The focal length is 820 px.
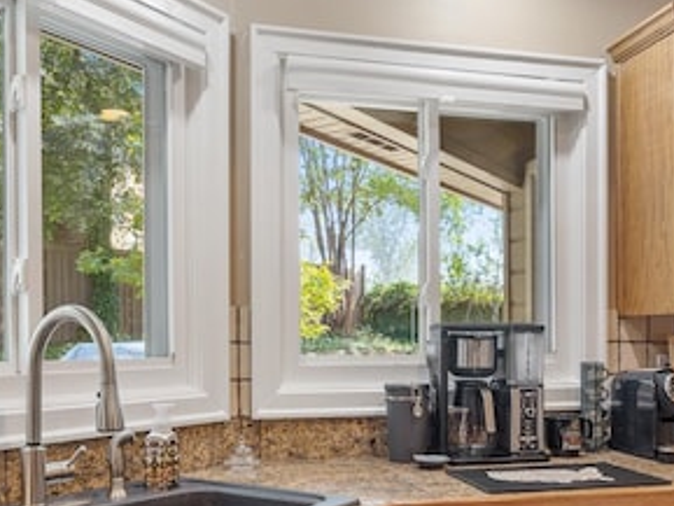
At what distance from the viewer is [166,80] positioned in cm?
227

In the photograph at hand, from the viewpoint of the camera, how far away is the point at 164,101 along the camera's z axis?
2263mm

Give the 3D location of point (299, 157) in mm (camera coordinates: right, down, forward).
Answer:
(-106, -273, 2455)

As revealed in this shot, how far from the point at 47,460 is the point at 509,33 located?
6.01ft

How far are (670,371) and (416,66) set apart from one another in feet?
3.79

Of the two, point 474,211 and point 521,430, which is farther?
point 474,211

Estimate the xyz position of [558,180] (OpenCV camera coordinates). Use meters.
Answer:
(0.73, -0.23, 2.69)

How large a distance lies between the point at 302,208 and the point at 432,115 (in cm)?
51

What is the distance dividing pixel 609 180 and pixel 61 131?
5.43 ft

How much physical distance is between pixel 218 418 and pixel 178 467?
316mm

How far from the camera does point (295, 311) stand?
237 cm

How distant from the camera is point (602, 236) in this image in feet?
8.49

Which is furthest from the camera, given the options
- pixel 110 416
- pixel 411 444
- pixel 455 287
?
pixel 455 287

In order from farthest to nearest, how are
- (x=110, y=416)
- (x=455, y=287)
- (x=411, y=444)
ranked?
(x=455, y=287)
(x=411, y=444)
(x=110, y=416)

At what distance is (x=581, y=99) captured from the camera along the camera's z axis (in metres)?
2.62

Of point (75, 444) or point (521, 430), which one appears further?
point (521, 430)

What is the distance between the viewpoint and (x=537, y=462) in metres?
2.15

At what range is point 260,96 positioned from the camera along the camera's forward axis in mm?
2352

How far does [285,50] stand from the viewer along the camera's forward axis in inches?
94.0

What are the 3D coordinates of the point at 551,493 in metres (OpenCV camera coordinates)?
(0.48, 0.53, 1.75)

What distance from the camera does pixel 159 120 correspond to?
7.42 feet

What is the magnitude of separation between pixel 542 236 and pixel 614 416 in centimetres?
64

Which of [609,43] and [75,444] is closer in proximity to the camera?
[75,444]
